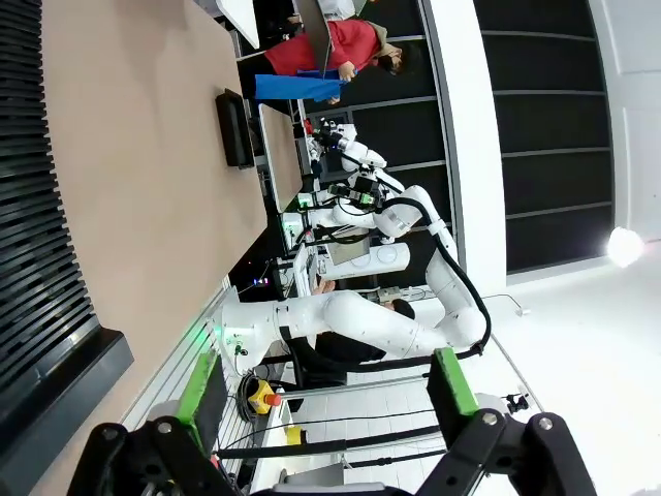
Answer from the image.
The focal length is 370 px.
The spot at <623, 290> lies at roughly four hundred twenty-one centimetres from the camera.
How much farther the spot at <201, 333> is than the spot at <169, 69> from the camera: thirty-three centimetres.
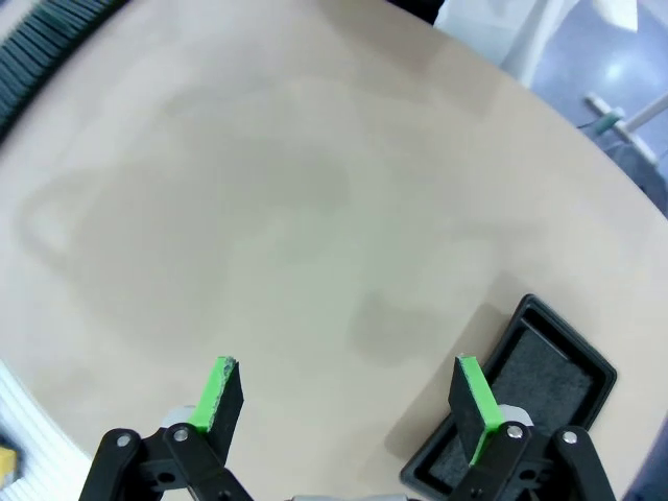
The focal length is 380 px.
The spot at <134, 376> lies at roughly thirty centimetres from the camera.
